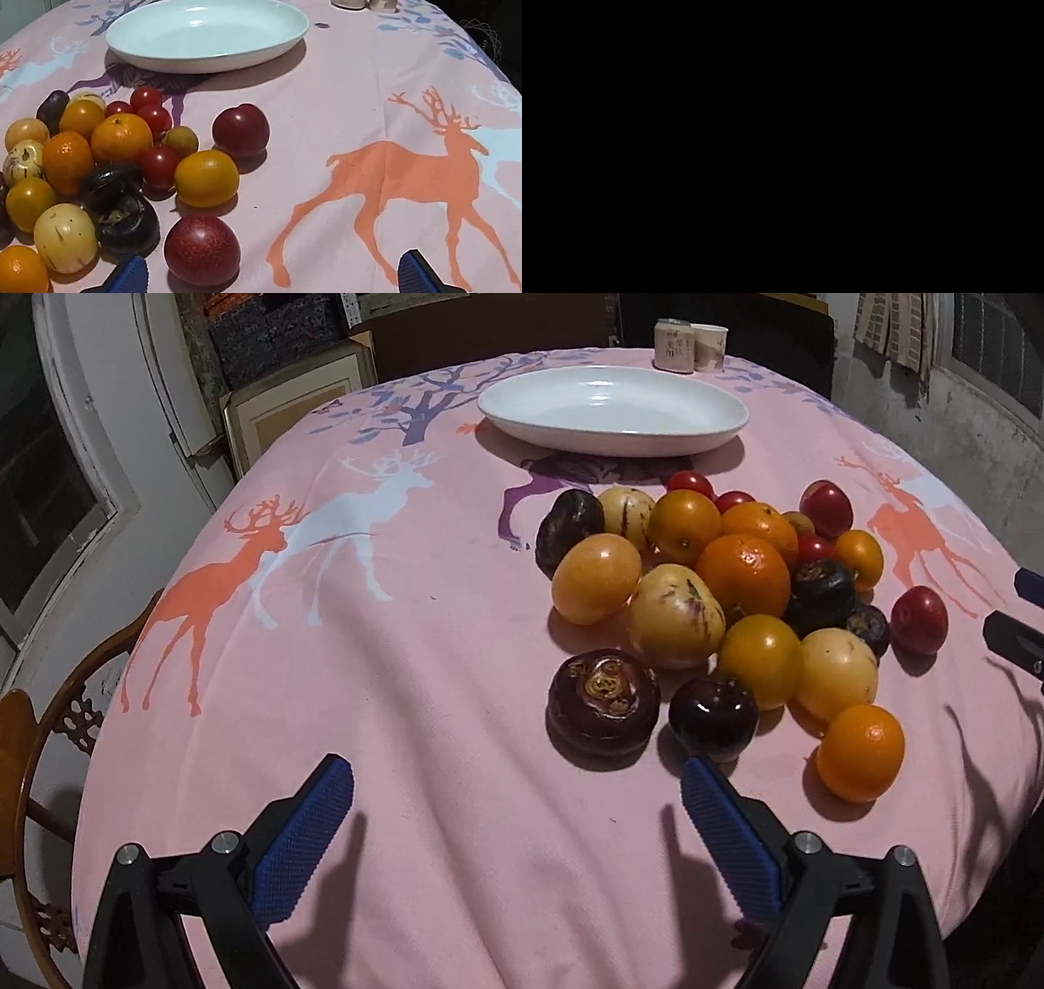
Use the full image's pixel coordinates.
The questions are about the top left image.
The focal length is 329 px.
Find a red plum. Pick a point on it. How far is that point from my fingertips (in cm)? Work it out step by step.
Where the fingertips would meet: at (277, 254), depth ≈ 12.9 cm
Red plum: at (202, 249), depth ≈ 15.0 cm
Forward = object depth − fingertip depth = 15.0 − 12.9 = 2.1 cm
Right of the fingertips ≈ -3.5 cm
Down from the fingertips ≈ 0.4 cm
Total distance = √(forward² + right² + down²) = √(2.1² + (-3.5)² + 0.4²) = 4.1 cm
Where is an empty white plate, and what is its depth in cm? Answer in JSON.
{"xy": [207, 28], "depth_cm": 43.1}
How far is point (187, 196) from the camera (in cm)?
19.5
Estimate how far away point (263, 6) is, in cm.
45.6
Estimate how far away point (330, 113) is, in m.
0.29
